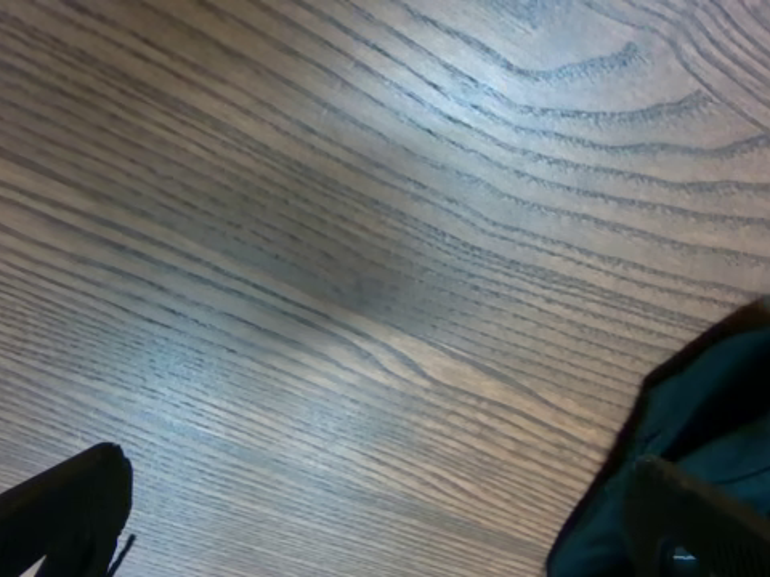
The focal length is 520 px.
**Would someone who claims the black fabric at (737, 422) lies left of the image centre be mistaken?**
Yes

**Where should a robot be, left or right of the black fabric at (737, 422), to pull it away from the side edge of the picture it's nearest?**
Left

